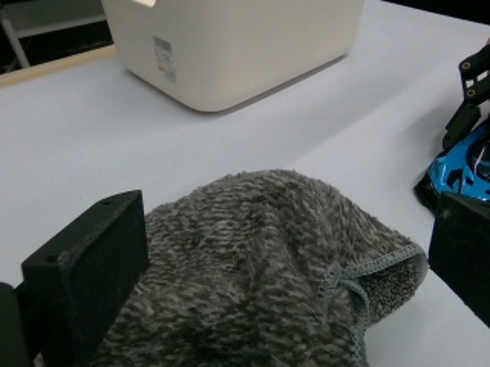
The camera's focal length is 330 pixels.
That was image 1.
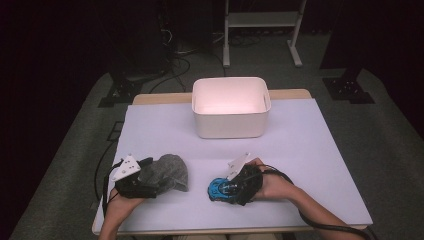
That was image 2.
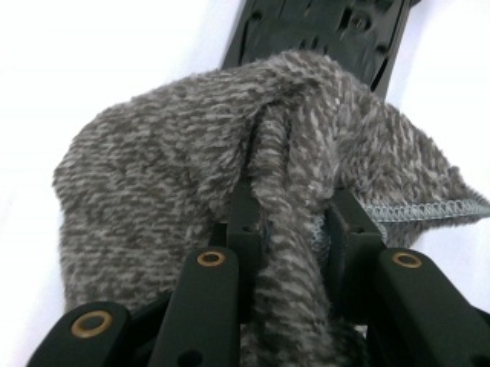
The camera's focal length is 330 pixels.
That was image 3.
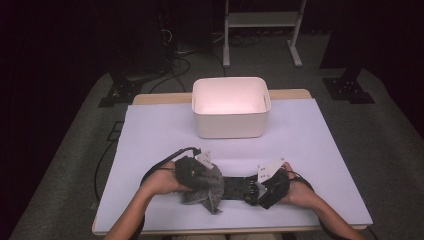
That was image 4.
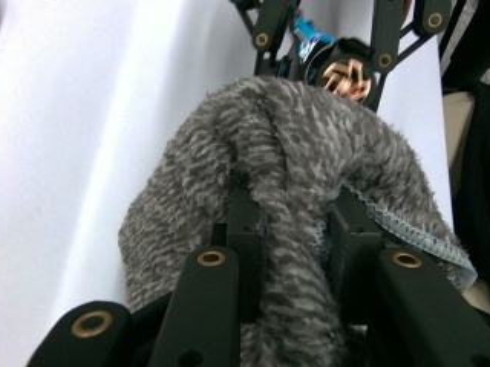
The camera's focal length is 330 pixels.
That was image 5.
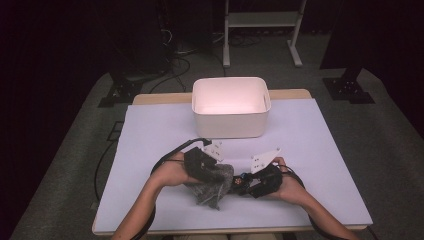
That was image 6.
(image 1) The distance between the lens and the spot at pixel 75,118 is 30.9 centimetres.
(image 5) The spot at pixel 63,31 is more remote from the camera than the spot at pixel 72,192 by 3.3 centimetres.
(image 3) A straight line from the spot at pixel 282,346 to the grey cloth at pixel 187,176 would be 5.0 centimetres long.
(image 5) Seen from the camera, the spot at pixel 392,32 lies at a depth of 12.9 centimetres.
